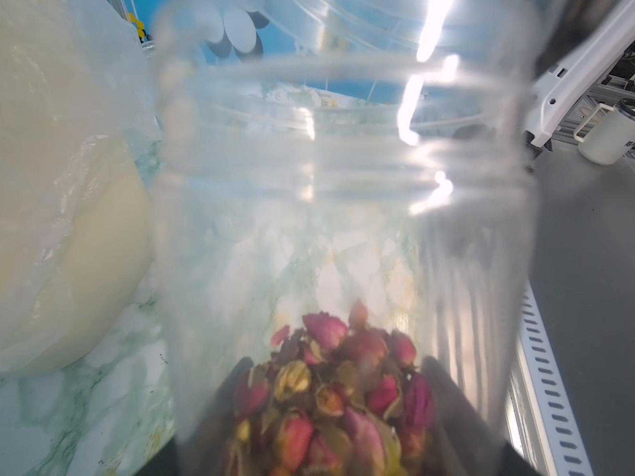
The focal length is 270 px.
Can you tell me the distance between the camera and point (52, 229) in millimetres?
155

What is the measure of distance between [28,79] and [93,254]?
0.430 feet

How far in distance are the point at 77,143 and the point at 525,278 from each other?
0.501 metres

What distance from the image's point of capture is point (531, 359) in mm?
324

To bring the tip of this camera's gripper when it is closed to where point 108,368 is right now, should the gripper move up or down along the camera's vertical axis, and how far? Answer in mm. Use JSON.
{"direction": "down", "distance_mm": 70}

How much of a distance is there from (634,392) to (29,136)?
59.8cm

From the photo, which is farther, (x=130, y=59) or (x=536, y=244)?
(x=536, y=244)

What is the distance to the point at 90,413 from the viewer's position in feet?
0.831

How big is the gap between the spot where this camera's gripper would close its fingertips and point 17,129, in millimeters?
163

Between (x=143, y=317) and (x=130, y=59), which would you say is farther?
(x=143, y=317)

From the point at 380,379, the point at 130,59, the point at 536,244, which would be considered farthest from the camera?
the point at 536,244

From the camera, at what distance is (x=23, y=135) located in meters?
0.122

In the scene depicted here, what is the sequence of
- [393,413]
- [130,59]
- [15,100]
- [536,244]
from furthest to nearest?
1. [536,244]
2. [130,59]
3. [15,100]
4. [393,413]

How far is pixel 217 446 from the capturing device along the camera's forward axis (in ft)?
0.218

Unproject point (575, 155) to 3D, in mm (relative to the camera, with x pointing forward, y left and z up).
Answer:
(613, -638, 192)

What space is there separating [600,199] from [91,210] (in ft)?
2.700

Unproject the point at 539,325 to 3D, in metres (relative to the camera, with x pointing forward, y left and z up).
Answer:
(0.350, -0.301, -0.110)

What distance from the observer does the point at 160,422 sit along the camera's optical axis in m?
0.255

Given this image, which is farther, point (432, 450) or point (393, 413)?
point (393, 413)

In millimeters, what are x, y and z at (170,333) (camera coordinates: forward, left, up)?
(298, 155, -94)

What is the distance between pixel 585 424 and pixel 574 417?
15 mm

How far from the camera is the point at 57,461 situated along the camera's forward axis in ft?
0.773

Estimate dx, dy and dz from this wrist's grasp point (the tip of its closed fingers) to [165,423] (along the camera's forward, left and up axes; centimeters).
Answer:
(15.7, 14.1, -10.9)

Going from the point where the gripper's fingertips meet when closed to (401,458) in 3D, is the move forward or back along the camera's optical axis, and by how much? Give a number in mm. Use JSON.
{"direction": "back", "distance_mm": 39}

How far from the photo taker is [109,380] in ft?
0.877

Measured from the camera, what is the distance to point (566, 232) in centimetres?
45.6

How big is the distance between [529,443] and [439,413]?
0.306 meters
